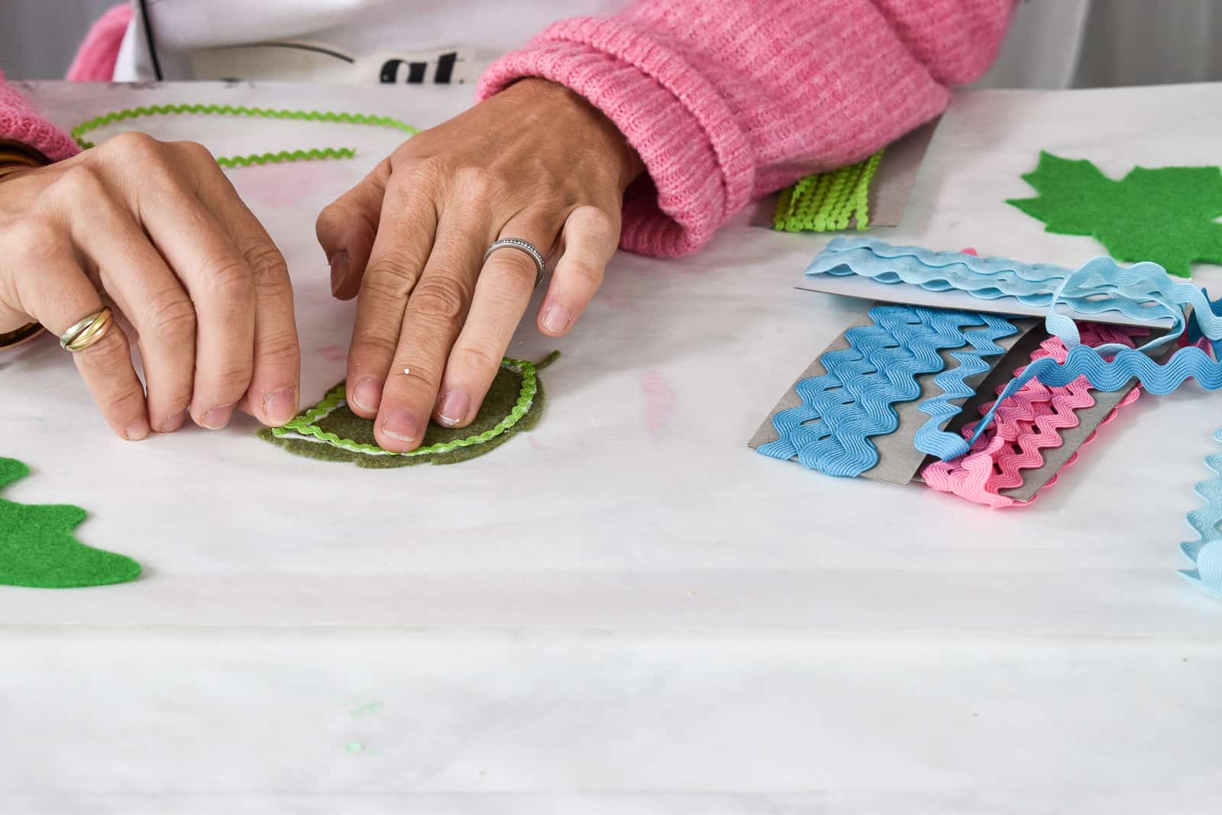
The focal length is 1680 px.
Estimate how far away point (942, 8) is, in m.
0.797
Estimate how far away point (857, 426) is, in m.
0.573
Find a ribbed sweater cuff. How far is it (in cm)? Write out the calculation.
Location: (651, 124)
Endpoints: (555, 24), (728, 215)
Apparent span = sqrt((728 - 555)^2 + (215 - 24)^2) = 258 px
Real span ≈ 10.8 cm
Distance from the camera = focal length * real span / apparent span = 1680 * 10.8 / 258 = 70.3 cm
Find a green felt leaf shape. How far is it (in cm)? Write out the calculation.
Location: (438, 442)
Endpoints: (262, 438), (543, 401)
Apparent span = sqrt((543 - 262)^2 + (438 - 401)^2) = 283 px
Real span ≈ 9.9 cm
Distance from the camera = focal length * real span / apparent span = 1680 * 9.9 / 283 = 58.8 cm
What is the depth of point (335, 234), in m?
0.654
